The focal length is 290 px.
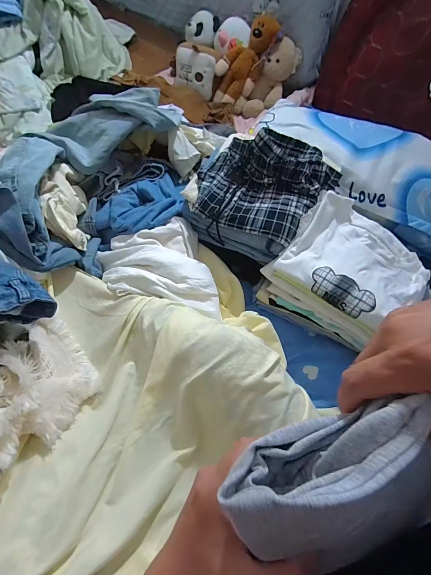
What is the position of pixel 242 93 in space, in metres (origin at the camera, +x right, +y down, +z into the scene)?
(0.101, -0.721, 1.077)

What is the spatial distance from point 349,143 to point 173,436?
0.791 metres

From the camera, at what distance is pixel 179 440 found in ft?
1.455

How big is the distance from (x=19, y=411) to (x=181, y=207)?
0.472 m

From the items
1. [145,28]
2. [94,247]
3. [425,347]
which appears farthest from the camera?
[145,28]

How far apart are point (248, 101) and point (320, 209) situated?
2.397 ft

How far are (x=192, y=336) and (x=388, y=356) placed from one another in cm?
32.4

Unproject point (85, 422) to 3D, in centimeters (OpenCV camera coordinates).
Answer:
(-20.7, 21.5, 46.1)

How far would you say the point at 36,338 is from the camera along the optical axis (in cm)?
49.6

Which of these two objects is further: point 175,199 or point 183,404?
point 175,199

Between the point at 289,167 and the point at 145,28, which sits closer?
the point at 289,167

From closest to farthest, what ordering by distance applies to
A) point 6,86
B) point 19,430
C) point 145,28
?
point 19,430, point 6,86, point 145,28

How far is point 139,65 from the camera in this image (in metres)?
1.357

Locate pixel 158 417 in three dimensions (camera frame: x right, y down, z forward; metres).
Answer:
(-0.091, 0.208, 0.466)

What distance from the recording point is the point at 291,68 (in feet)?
3.357

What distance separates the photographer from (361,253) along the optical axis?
0.549 m

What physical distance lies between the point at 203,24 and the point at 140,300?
1176mm

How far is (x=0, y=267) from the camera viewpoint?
1.479 ft

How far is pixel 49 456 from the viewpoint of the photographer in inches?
16.17

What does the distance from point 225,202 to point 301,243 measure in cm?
18.0

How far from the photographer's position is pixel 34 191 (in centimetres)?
50.9

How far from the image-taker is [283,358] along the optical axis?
22.43 inches

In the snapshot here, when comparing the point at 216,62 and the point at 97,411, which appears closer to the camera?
the point at 97,411
